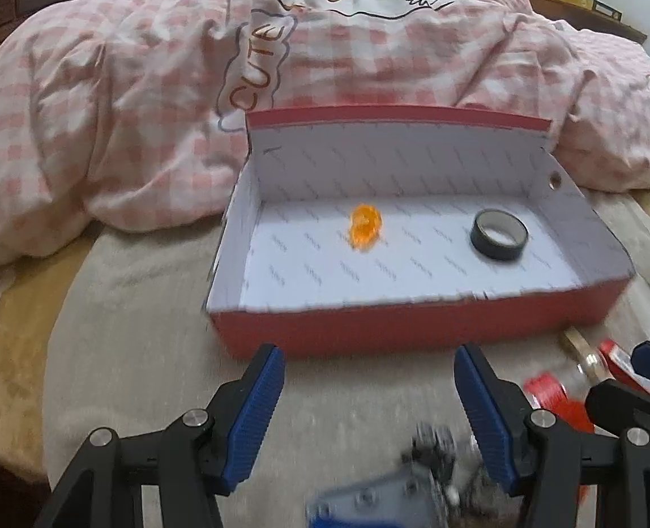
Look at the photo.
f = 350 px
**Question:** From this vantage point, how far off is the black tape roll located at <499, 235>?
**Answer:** I'd say 25.3 cm.

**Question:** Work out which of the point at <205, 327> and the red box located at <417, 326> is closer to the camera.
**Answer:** The red box located at <417, 326> is closest.

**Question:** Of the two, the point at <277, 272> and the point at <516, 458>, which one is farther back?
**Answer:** My answer is the point at <277, 272>.

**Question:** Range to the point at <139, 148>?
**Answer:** I'd estimate 26.3 cm.

